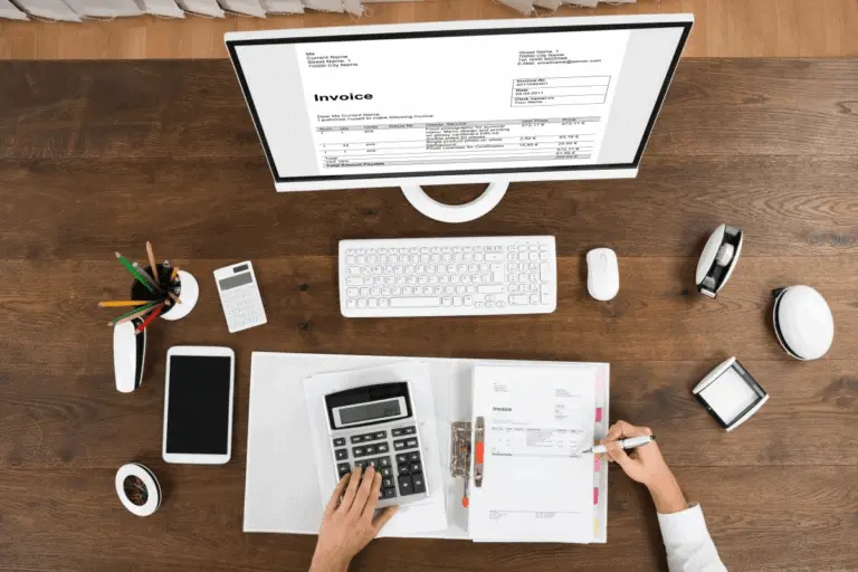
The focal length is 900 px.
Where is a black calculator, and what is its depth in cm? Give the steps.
Location: (379, 438)
Opposite edges: (350, 389), (413, 501)
Apparent size = √((413 − 350)² + (501 − 389)²) = 129 px
Real size ≈ 21.2 cm
Depth = focal length × real size / apparent size = 900 × 21.2 / 129 = 147.9 cm
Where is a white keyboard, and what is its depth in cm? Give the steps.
Location: (447, 276)
Opposite edges: (340, 278), (556, 274)
Apparent size = √((556 − 340)² + (278 − 274)²) = 216 px
Real size ≈ 37.0 cm
Depth = focal length × real size / apparent size = 900 × 37.0 / 216 = 154.2 cm
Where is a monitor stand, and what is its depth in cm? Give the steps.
Location: (455, 209)
Opposite edges: (411, 205), (499, 201)
Apparent size = √((499 − 411)² + (205 − 201)²) = 88 px
Real size ≈ 15.3 cm
Depth = focal length × real size / apparent size = 900 × 15.3 / 88 = 156.5 cm
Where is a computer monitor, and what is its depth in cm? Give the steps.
Location: (457, 102)
Opposite edges: (253, 112), (665, 92)
Apparent size = √((665 − 253)² + (112 − 92)²) = 412 px
Real size ≈ 60.3 cm
Depth = focal length × real size / apparent size = 900 × 60.3 / 412 = 131.7 cm
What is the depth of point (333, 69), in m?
1.268
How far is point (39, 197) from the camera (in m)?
1.599
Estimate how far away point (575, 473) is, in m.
1.490
